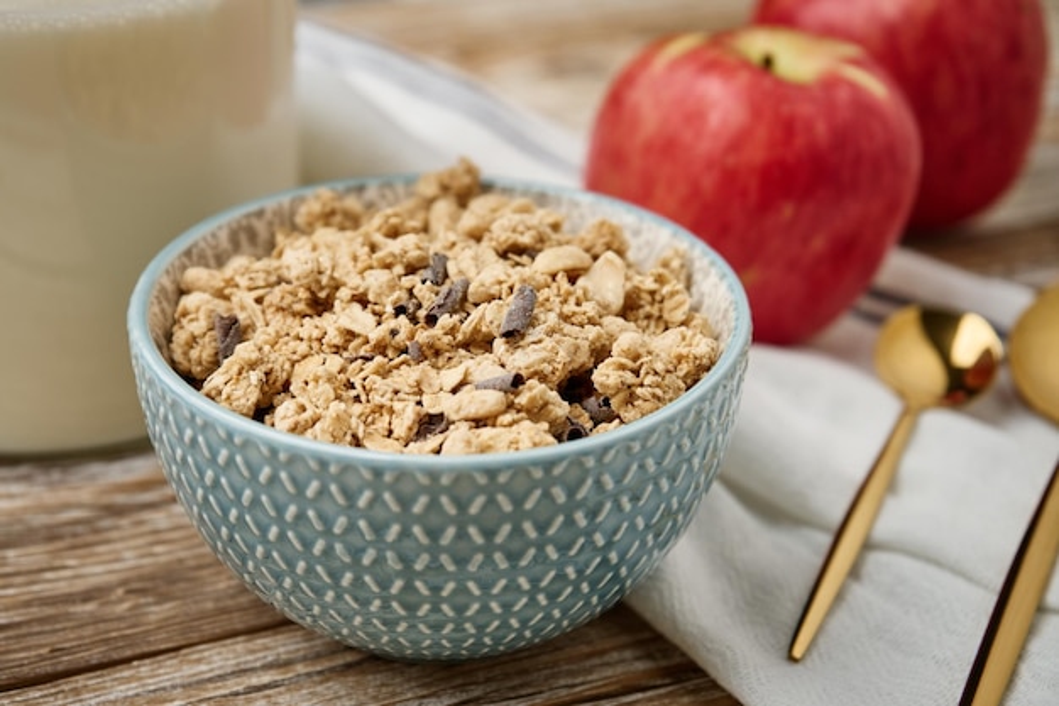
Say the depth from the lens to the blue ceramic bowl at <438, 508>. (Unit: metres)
0.312m.
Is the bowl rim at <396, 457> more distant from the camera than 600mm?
No.
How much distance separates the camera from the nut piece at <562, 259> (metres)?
0.367m.
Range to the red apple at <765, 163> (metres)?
0.463m.
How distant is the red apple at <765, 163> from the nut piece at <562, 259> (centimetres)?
11.4cm.
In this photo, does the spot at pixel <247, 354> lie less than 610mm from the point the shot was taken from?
Yes.
